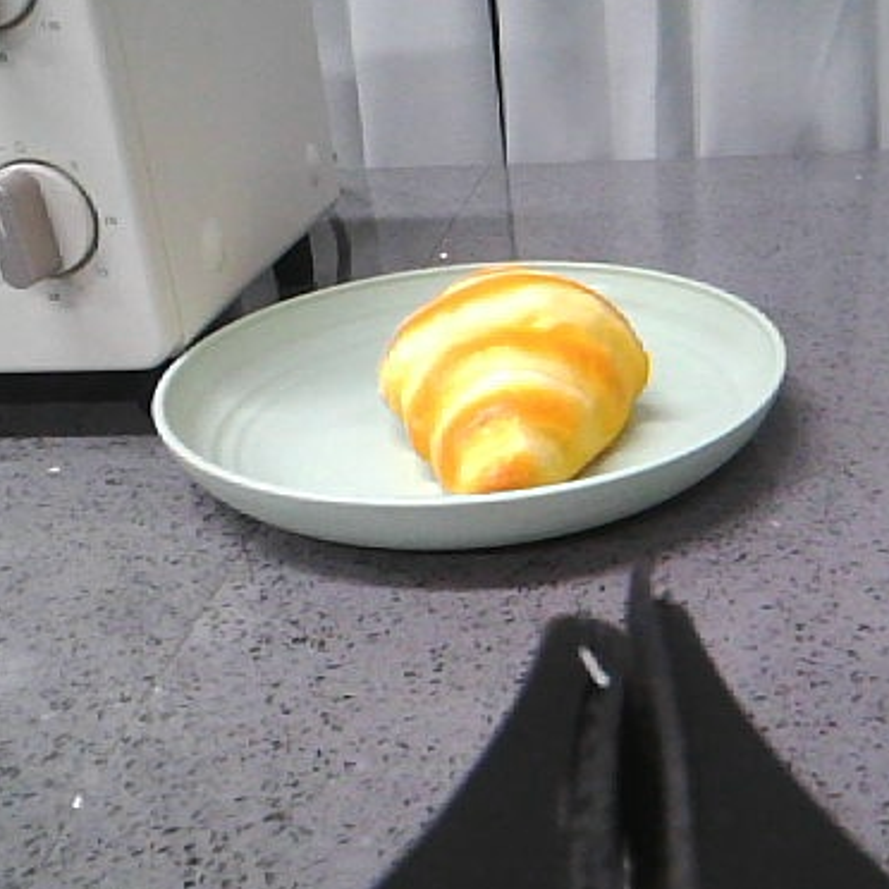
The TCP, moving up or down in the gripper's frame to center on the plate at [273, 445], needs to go 79 millimetres down.
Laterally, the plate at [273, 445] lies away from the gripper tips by 107 millimetres to the left.
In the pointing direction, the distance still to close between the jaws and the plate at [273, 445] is 244 millimetres.
